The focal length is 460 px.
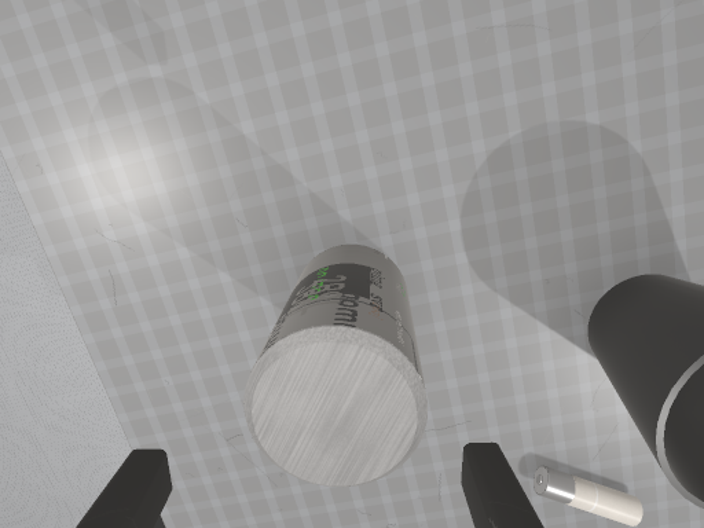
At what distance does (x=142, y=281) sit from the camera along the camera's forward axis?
283 millimetres

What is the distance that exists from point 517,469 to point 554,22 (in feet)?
0.88

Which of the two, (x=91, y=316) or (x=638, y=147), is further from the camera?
(x=91, y=316)

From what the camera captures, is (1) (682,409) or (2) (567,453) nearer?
(1) (682,409)

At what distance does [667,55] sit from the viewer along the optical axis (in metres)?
0.23

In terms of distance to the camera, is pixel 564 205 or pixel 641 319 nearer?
pixel 641 319

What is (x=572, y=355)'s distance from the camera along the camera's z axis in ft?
0.92

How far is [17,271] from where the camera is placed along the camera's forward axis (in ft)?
4.18

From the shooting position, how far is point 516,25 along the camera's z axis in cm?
23.2

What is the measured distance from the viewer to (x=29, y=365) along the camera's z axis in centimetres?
135.6

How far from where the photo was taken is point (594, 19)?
230 millimetres

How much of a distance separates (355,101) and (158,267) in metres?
0.15

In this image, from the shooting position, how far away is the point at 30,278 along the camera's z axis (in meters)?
1.28

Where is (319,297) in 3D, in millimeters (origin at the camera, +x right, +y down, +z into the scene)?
(-13, 13, 184)

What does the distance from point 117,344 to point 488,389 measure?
238 millimetres

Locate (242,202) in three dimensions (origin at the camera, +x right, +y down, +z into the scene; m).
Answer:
(-0.063, -0.035, 0.265)

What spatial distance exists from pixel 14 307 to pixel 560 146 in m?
1.51
